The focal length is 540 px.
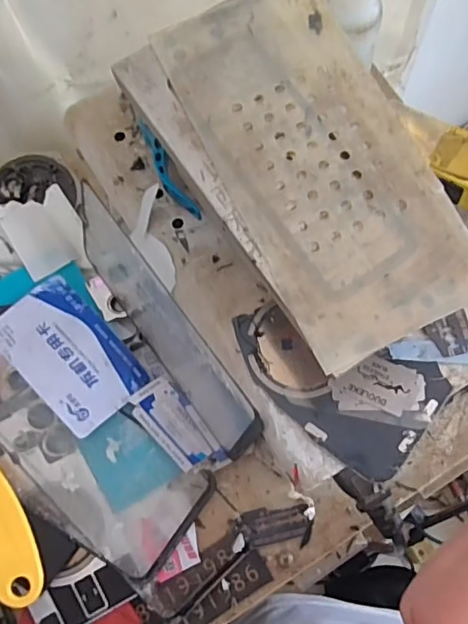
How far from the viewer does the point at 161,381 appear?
0.325 meters

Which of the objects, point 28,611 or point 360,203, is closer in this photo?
point 360,203

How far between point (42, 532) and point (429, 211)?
0.257 m

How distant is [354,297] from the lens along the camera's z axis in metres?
0.210

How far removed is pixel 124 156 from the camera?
297 mm

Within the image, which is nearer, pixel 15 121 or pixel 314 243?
pixel 314 243

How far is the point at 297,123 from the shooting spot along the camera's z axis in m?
0.234

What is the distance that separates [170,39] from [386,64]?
0.441 metres

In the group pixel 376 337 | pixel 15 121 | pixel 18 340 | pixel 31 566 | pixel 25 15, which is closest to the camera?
pixel 376 337

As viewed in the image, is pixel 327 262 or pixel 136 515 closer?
pixel 327 262

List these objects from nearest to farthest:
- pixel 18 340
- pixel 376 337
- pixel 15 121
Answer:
1. pixel 376 337
2. pixel 18 340
3. pixel 15 121

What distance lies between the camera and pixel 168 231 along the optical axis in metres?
0.283

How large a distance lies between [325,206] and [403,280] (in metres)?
0.044

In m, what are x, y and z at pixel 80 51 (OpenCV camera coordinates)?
(-0.104, -0.178, 0.403)

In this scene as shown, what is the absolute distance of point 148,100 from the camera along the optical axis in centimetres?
24.3

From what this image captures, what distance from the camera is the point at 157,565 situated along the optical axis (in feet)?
0.981

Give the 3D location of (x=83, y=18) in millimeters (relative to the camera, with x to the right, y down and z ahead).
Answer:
(-96, -191, 386)

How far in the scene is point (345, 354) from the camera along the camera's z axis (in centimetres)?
20.4

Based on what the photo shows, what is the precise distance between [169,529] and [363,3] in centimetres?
31.9

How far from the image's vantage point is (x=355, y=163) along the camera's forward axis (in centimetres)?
22.6

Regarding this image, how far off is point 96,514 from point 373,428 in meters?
0.167

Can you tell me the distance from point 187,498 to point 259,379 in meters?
0.105

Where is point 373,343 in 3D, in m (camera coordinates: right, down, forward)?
(0.054, 0.012, 0.205)
